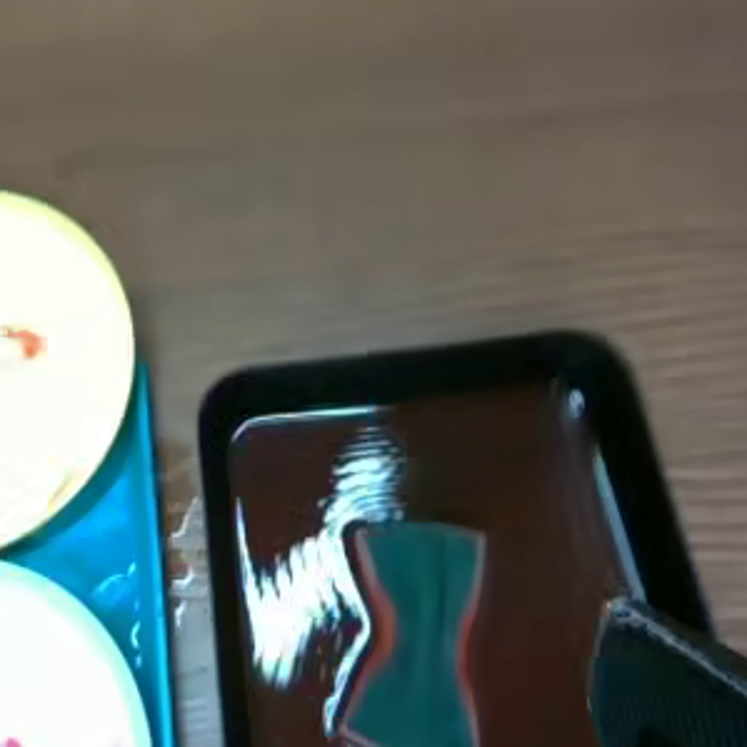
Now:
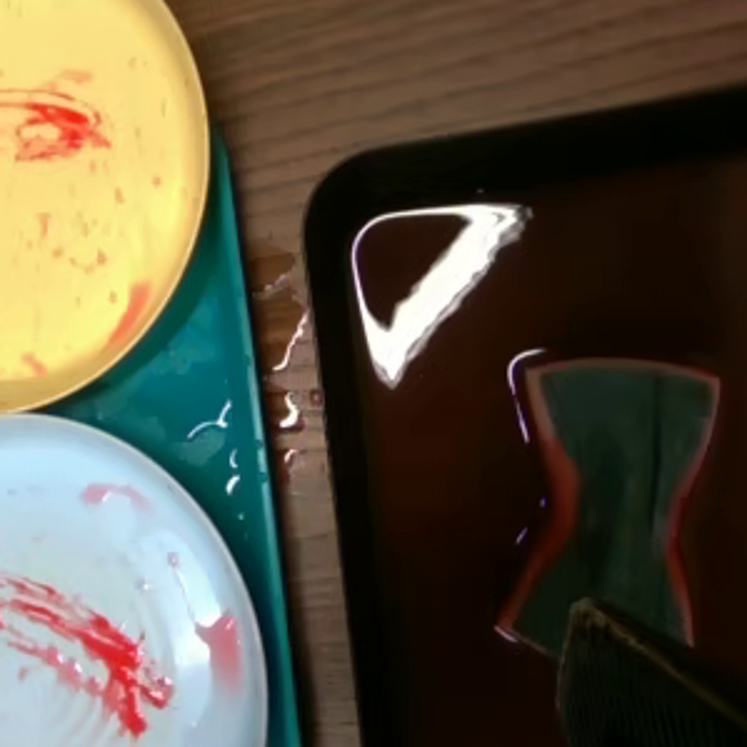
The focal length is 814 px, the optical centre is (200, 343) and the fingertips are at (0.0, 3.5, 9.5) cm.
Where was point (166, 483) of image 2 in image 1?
[79, 618]
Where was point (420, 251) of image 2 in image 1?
[279, 445]
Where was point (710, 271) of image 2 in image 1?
[474, 462]
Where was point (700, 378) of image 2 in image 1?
[471, 535]
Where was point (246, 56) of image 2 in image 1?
[163, 306]
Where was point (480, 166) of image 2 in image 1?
[320, 385]
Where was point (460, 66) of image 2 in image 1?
[310, 322]
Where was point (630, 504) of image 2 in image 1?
[425, 624]
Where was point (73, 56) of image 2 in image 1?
[36, 294]
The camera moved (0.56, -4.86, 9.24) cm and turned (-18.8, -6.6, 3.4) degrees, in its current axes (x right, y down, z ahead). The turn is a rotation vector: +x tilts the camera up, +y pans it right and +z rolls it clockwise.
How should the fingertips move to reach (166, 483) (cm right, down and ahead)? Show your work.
Same point in image 1: (79, 618)
Lens distortion: small
With the camera's turn undone = (79, 618) rotated by (18.8, 6.6, -3.4) degrees = (186, 343)
Disparity in y = 343 − 483 = -140 px
Pixels from centre = 343 − 343 = 0 px
Depth = (focal length × move down − pixels from centre × move ahead) / disparity = (814 × (-4.86) − 0 × 9.24) / (-140) = (-3956.04 − 0) / (-140) = -3956.04 / (-140) = 28.3 cm
Right of the camera = (x − centre x) × depth / focal length = (166 − 200) × 28.3 / 814 = -1.2 cm
Down from the camera = (y − centre y) × depth / focal length = (483 − 343) × 28.3 / 814 = 4.9 cm
Offset = (right, down, depth) − fingertips = (-1.2, 4.9, 28.3) − (0.0, 3.5, 9.5) = (-1.2, 1.4, 18.8) cm
Between the fingers? no
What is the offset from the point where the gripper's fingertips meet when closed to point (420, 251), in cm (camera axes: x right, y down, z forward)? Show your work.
Same point in image 1: (279, 445)
Lens distortion: small
With the camera's turn undone = (279, 445) rotated by (18.8, 6.6, -3.4) degrees = (376, 166)
Disparity in y = 166 − 251 = -85 px
Pixels from centre = 166 − 343 = -177 px
Depth = (focal length × move down − pixels from centre × move ahead) / disparity = (814 × (-4.86) − (-177) × 9.24) / (-85) = (-3956.04 − (-1635.48)) / (-85) = -2320.56 / (-85) = 27.3 cm
Right of the camera = (x − centre x) × depth / focal length = (420 − 200) × 27.3 / 814 = 7.4 cm
Down from the camera = (y − centre y) × depth / focal length = (251 − 343) × 27.3 / 814 = -3.1 cm
Offset = (right, down, depth) − fingertips = (7.4, -3.1, 27.3) − (0.0, 3.5, 9.5) = (7.4, -6.6, 17.8) cm
Between the fingers? no
